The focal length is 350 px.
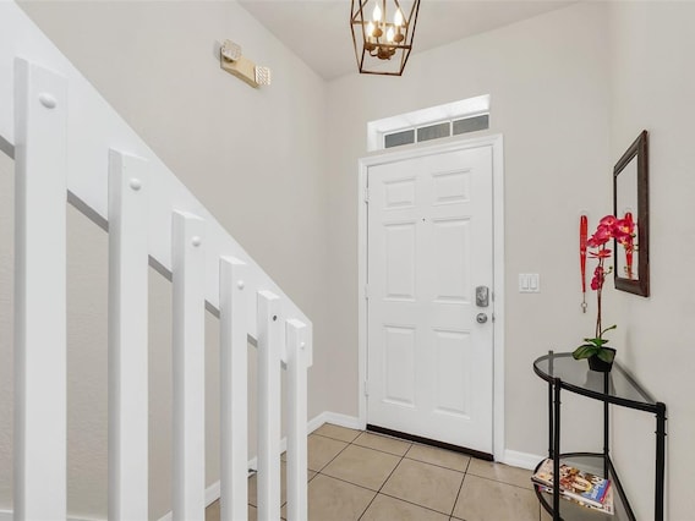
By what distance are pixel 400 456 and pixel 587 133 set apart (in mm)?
2338

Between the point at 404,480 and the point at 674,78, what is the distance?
223 centimetres

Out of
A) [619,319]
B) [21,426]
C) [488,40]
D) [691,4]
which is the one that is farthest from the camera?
[488,40]

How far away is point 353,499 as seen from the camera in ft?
6.21

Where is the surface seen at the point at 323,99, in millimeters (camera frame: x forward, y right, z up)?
(2955, -195, 1357)

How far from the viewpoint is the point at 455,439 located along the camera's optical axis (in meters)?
2.34

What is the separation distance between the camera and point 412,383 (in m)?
2.54

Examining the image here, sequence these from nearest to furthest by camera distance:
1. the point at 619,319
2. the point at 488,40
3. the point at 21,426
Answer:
the point at 21,426 < the point at 619,319 < the point at 488,40

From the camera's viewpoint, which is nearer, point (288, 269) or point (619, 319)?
point (619, 319)

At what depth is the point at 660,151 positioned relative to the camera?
1.17m

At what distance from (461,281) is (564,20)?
1730 mm

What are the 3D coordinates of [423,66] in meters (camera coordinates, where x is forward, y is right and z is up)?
(2.53, 0.57, 1.42)

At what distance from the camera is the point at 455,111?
2.51 meters

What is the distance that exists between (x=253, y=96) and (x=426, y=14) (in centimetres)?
121

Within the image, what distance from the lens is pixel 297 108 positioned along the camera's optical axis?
2675 millimetres

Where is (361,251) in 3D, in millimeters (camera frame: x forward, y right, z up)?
(2777, 118, 73)

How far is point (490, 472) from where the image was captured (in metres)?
2.09

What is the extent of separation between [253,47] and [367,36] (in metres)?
1.18

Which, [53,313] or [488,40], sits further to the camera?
[488,40]

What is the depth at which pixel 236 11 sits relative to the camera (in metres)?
2.16

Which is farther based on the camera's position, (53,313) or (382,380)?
(382,380)

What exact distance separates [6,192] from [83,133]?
3.59 ft

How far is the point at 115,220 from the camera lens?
0.53 meters
